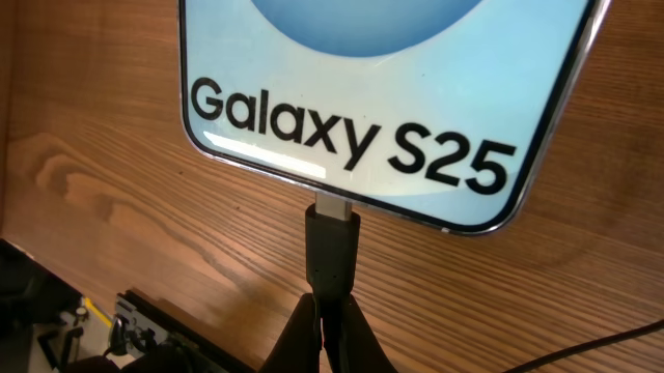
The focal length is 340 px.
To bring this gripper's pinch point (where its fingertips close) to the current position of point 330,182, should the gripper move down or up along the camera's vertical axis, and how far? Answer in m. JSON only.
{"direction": "up", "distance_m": 0.035}

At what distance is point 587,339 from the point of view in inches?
10.09

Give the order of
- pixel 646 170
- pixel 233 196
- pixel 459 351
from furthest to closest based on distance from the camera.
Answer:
1. pixel 233 196
2. pixel 459 351
3. pixel 646 170

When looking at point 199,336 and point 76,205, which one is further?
point 76,205

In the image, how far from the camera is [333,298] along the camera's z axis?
8.8cm

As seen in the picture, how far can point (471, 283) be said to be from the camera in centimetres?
29.0

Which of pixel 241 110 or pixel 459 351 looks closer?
pixel 241 110

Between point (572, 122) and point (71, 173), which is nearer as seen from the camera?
point (572, 122)

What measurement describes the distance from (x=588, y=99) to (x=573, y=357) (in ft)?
0.655

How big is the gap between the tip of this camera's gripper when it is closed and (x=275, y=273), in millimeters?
297

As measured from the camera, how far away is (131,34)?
1.556ft

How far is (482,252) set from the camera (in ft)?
0.937

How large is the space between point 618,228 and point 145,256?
1.732 ft

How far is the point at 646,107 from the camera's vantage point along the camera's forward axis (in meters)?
0.237

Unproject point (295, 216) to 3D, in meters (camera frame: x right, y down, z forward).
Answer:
(-0.036, 0.033, 0.364)

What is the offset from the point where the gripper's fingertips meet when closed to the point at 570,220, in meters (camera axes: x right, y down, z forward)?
(0.187, -0.008, 0.163)

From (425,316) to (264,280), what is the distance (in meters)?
0.181

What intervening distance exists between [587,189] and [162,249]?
1.566ft

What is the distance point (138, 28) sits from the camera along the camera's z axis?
1.535ft

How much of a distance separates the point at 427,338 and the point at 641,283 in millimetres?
166

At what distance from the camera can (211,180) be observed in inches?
16.29

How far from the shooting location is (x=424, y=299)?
1.012 feet

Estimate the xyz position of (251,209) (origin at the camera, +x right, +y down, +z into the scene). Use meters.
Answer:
(-0.089, 0.028, 0.389)

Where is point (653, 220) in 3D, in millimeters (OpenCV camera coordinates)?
(231, 25, 237)

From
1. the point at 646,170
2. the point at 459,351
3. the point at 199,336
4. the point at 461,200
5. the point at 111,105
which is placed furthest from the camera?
the point at 111,105

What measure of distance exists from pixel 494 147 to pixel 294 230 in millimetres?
327

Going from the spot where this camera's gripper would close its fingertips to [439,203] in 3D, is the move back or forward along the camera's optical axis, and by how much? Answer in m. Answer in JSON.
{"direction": "back", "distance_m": 0.040}
